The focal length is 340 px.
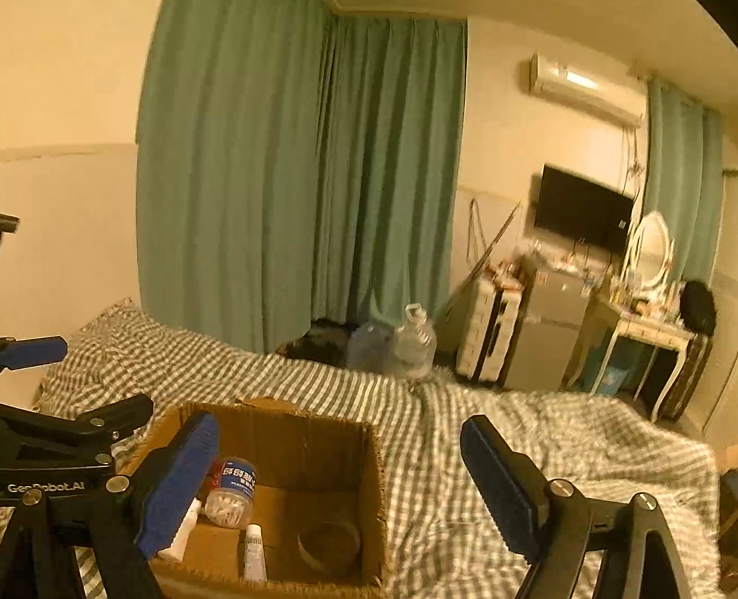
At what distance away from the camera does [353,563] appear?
0.328 metres

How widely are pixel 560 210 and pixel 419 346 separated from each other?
52.27 inches

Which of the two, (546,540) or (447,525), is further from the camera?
(447,525)

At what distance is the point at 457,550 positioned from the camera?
1.067ft

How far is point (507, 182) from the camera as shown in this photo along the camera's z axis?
204.6 centimetres

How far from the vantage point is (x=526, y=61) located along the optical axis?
1.760 m

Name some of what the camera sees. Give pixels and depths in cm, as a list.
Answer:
- white tube [254, 554]: 31.4 cm
- blue label [239, 477]: 38.1 cm
- open cardboard box [374, 504]: 30.5 cm
- checked bedcover [534, 427]: 61.2 cm

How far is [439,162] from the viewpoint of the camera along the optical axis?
210.8 centimetres

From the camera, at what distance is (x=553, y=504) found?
0.214ft

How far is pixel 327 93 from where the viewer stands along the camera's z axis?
2069 mm

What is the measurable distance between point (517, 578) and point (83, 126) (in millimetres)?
1210

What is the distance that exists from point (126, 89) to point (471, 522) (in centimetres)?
123.7

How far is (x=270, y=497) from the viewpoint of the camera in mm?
419

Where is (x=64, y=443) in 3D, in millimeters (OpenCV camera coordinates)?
(-124, 57, 87)

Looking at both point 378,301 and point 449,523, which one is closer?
point 449,523

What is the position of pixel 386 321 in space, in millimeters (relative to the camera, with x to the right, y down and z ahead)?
(120, 144, 2267)

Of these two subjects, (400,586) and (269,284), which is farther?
(269,284)

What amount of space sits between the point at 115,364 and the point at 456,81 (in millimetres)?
2413
